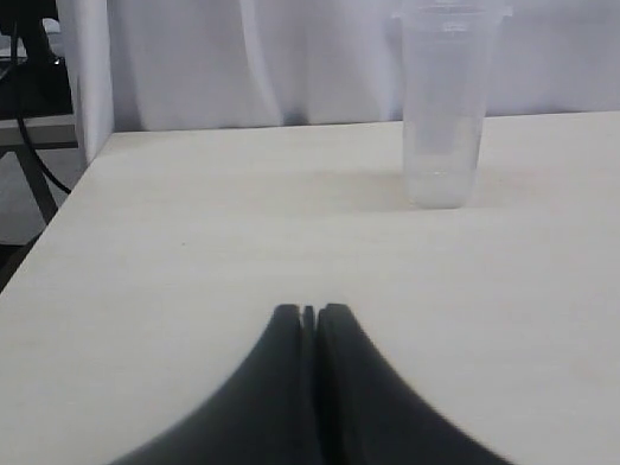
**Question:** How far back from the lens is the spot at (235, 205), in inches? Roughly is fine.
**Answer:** Looks like 21 in.

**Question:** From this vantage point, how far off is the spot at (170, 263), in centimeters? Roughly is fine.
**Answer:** Approximately 47 cm.

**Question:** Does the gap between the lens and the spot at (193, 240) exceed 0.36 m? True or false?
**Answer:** true

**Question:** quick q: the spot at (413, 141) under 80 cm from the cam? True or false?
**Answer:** true

